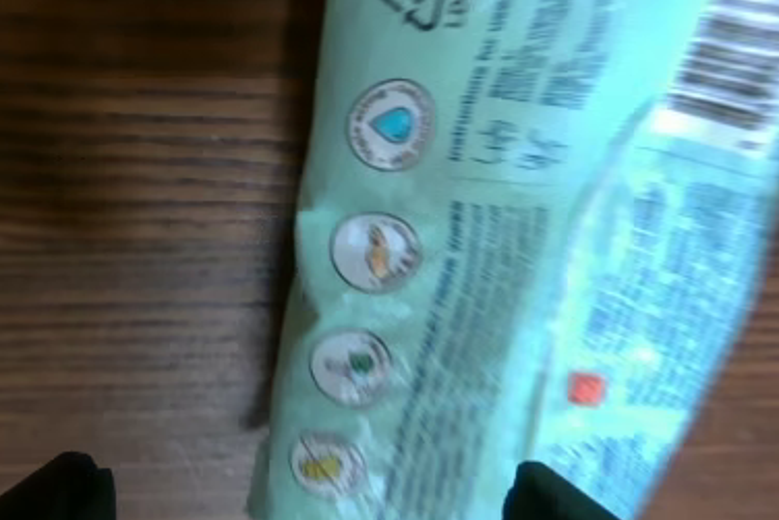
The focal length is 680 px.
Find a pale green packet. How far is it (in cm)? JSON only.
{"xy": [595, 32], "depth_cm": 8.9}
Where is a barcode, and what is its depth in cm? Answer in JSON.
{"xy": [728, 100], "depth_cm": 9.5}
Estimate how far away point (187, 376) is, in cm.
13.4
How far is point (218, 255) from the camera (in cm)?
12.3
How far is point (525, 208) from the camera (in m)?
0.101
